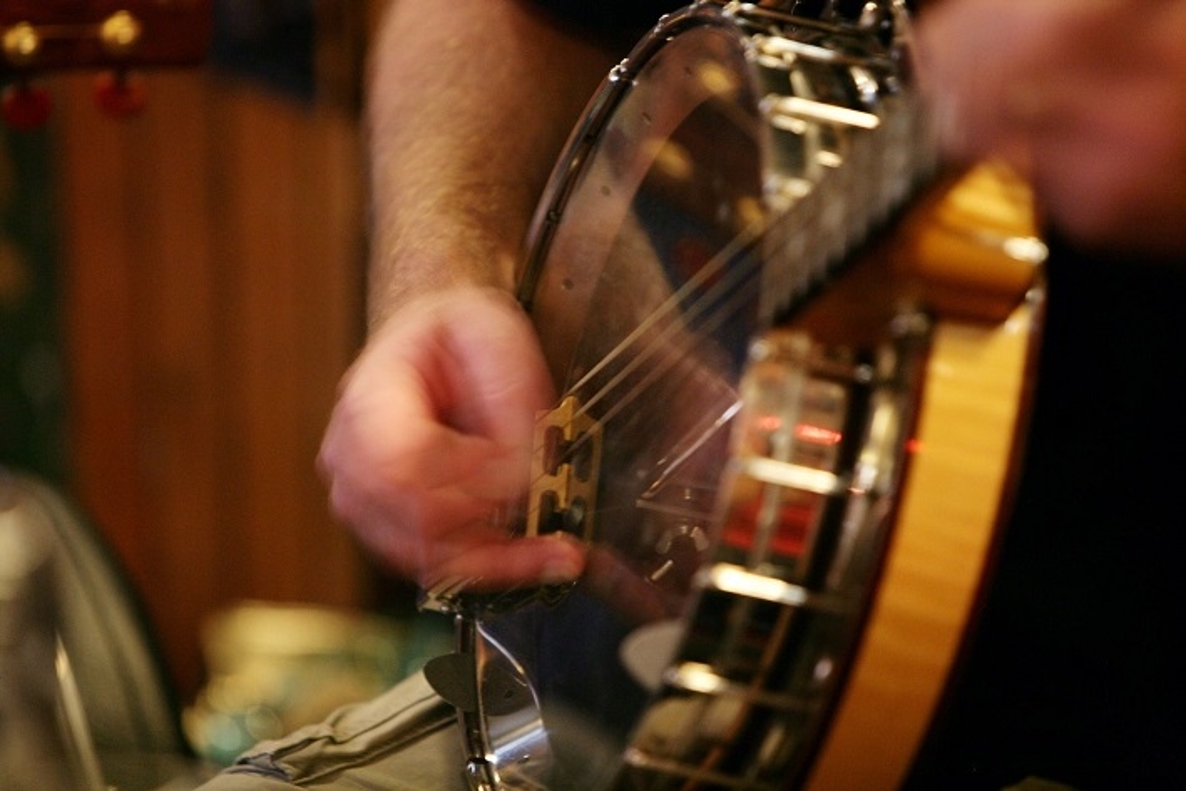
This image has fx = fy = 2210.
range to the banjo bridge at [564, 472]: 820 millimeters
